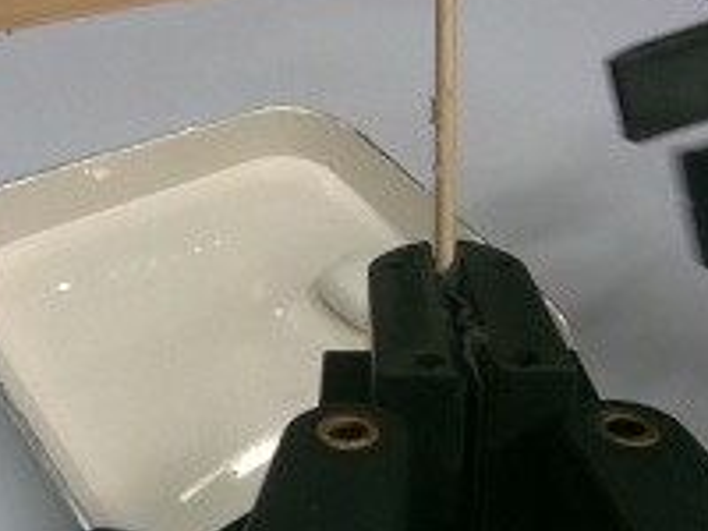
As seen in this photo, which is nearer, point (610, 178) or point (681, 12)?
point (610, 178)

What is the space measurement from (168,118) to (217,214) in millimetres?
58

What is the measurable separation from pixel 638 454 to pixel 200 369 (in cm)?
17.0

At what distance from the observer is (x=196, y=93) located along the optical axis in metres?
0.316

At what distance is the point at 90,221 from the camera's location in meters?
0.253

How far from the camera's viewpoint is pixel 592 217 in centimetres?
30.8

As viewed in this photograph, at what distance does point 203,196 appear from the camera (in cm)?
27.1

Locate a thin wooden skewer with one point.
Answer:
(440, 54)

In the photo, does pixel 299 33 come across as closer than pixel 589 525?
No

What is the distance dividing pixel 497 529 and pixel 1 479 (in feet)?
0.501

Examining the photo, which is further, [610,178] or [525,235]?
[610,178]

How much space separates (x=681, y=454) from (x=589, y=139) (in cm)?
30.1

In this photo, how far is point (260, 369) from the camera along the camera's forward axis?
0.738 feet

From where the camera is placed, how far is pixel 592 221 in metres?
0.307

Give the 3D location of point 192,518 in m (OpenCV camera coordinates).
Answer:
(-0.040, 0.063, 0.190)

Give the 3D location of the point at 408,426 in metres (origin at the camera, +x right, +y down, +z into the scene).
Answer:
(0.005, 0.016, 0.074)

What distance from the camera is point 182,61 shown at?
1.080 ft

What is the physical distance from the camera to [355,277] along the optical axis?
0.255 m
